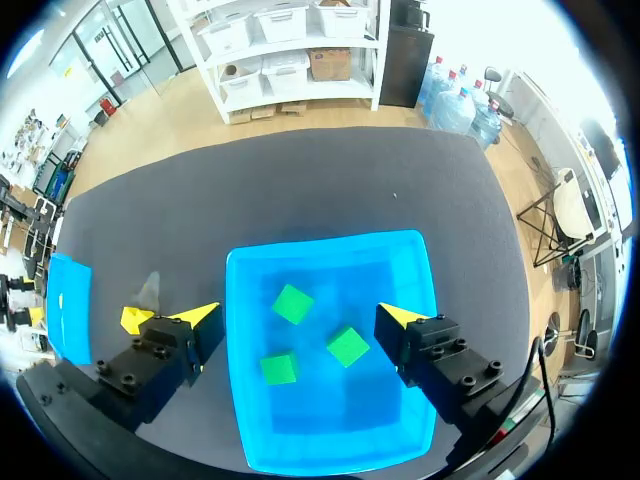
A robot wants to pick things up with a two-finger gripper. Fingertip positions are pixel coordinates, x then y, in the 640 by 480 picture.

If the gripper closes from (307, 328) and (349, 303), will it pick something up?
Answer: No

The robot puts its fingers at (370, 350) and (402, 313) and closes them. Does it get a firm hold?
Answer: No

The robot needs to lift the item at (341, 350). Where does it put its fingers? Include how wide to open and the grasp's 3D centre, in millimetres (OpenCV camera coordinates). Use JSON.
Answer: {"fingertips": [[326, 357], [364, 326]], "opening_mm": 51, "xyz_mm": [39, 111, 193]}

